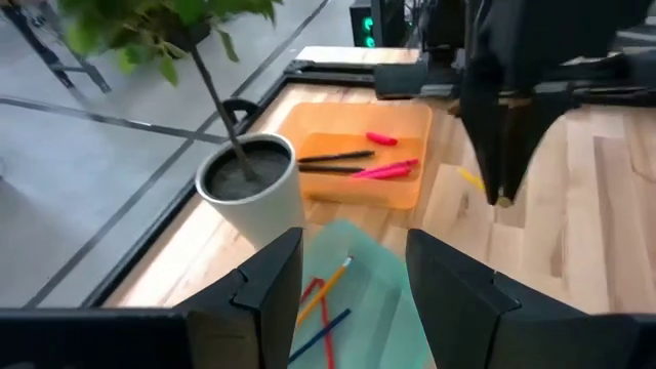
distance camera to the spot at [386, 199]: 0.50 m.
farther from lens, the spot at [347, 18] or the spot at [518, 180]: The spot at [347, 18].
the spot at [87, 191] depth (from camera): 2.12 m.
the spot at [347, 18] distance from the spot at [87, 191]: 2.56 m.
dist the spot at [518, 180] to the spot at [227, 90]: 2.71 m.
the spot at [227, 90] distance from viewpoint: 2.65 m.
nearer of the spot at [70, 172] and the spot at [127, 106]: The spot at [70, 172].
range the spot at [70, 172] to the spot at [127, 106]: 0.78 m.
